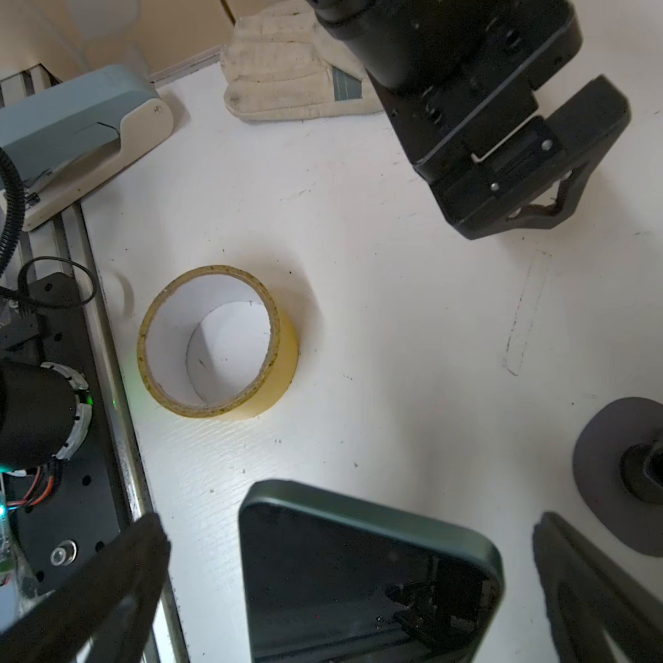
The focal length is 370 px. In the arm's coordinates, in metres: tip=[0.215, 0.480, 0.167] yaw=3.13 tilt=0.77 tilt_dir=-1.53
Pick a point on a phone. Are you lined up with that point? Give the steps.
Phone: at (375, 583)
Where the gripper would land if lowered straight down: (345, 534)
Error right in the image ≈ 0.007 m
Error up in the image ≈ -0.013 m
Image right, in the arm's axes = (cos(yaw), sin(yaw)) = (cos(3.13), sin(3.13)) = (-1.000, 0.012)
Image up, in the arm's axes = (-sin(yaw), cos(yaw)) = (-0.012, -1.000)
Move = error right × image right + error up × image up = 0.007 × (-1.000, 0.012) + (-0.013) × (-0.012, -1.000) = (-0.007, 0.013) m
Goal = tip + move = (0.215, 0.480) + (-0.007, 0.013) = (0.208, 0.493) m
Length of the move = √((-0.007)² + 0.013²) = 0.015 m
Lined up (within 0.02 m)? 0.015 < 0.02, so yes
